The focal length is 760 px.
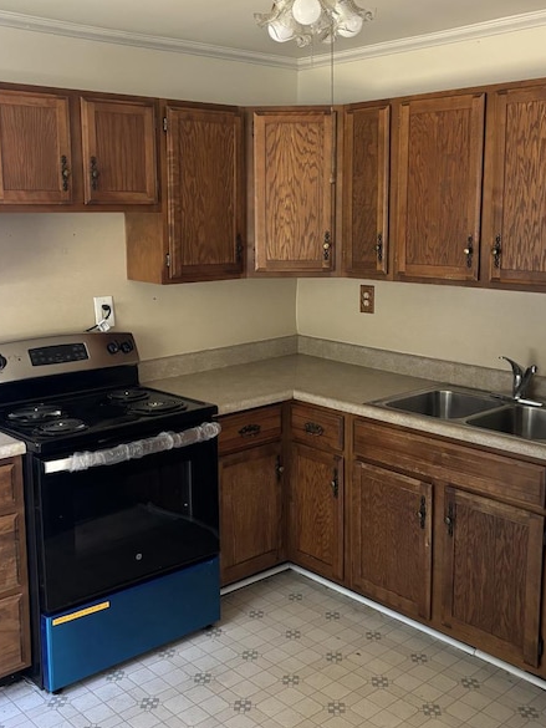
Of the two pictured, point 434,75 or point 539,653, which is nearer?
point 539,653

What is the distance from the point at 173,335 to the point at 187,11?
4.70 ft

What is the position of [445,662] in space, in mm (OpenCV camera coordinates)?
(641, 1102, 2868)

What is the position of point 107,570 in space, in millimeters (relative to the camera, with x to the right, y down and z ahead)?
(-587, 732, 2755)

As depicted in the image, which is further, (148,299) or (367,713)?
(148,299)

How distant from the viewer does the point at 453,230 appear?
2905mm

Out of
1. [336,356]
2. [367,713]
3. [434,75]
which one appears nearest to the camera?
[367,713]

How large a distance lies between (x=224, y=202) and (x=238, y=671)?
1.88 metres

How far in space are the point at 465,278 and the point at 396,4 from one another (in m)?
1.04

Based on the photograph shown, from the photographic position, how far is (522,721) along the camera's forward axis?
2541mm

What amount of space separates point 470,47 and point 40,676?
2953 millimetres

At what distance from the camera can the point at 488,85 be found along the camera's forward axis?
286 centimetres

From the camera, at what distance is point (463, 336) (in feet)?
10.9

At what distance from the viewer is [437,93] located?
2893mm

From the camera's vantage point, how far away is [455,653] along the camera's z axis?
2.93 meters

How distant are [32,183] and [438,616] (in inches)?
86.9

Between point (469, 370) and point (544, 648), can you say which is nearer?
point (544, 648)

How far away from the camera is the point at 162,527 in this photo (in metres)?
2.90

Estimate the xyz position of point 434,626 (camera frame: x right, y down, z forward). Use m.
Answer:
(0.62, 1.00, 2.96)

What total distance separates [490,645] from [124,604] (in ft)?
4.34

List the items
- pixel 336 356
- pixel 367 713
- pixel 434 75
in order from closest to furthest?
pixel 367 713 → pixel 434 75 → pixel 336 356

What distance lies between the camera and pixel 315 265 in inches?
133

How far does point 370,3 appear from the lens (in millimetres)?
2712
